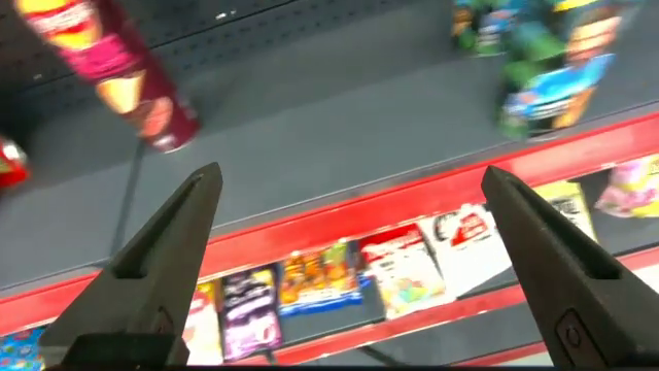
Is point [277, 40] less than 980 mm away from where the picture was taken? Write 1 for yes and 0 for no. 1
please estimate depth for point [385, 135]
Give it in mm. 330
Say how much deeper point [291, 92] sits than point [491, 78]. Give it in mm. 70
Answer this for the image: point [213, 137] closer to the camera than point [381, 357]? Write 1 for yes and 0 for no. 1
